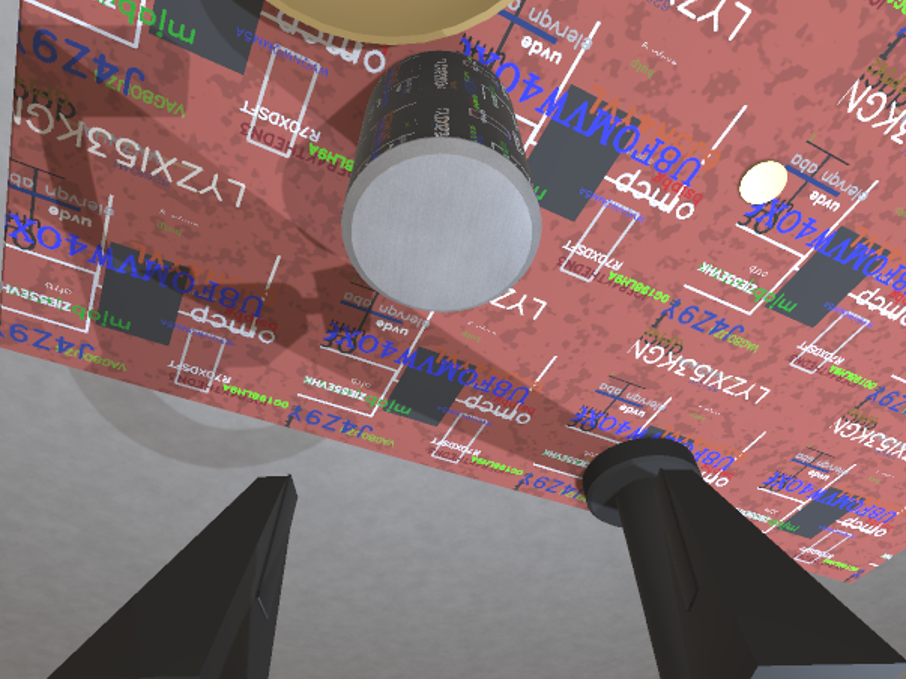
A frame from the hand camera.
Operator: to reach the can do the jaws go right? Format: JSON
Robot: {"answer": false}
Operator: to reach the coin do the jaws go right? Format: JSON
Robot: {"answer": true}
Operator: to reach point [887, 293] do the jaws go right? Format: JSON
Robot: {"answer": true}
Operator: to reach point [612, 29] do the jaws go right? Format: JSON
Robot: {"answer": true}
